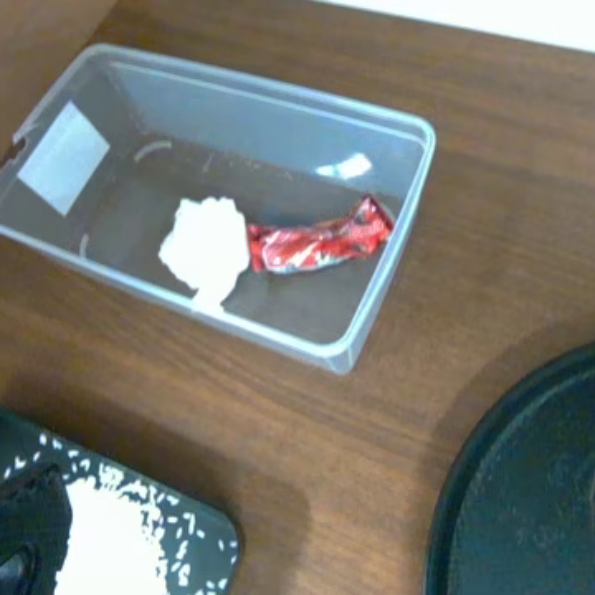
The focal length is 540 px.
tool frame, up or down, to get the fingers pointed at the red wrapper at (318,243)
Down
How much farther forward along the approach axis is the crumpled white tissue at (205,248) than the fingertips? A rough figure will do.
35 cm
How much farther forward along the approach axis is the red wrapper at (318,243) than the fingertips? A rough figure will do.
33 cm
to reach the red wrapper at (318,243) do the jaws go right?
No
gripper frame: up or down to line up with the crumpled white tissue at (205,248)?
Down
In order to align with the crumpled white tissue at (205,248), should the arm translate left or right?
Left
